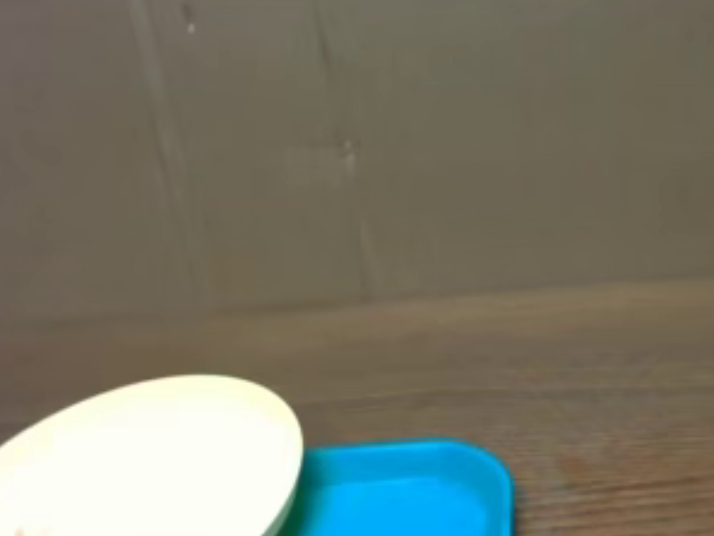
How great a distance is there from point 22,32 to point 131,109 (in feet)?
0.302

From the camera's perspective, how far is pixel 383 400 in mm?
500

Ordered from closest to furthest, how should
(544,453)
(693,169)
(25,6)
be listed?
(544,453) < (693,169) < (25,6)

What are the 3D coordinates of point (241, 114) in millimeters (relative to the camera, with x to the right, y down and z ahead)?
(-83, -116, 628)

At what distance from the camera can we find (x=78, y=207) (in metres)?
0.694

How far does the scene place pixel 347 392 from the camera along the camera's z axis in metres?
0.520

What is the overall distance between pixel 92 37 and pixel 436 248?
0.299 m

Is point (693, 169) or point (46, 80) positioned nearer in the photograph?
point (693, 169)

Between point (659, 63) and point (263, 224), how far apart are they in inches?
13.03

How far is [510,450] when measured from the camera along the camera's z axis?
41.9cm

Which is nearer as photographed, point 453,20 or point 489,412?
point 489,412

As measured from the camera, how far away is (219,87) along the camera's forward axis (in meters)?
0.624

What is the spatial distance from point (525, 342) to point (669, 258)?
14.5 cm

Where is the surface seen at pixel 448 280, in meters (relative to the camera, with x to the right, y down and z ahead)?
(0.076, 0.010, 0.634)

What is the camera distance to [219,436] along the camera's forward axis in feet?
1.494

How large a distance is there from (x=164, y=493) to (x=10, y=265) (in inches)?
14.52

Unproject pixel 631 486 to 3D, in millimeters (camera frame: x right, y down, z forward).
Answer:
(136, 110, 368)

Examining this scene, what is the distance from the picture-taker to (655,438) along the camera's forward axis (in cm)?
40.1

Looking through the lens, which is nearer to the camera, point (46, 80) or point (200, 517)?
point (200, 517)

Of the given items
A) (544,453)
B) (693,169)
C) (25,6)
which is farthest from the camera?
(25,6)

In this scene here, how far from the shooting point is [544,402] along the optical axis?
459 mm

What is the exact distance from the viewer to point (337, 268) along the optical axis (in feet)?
2.146

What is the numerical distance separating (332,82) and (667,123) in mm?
247
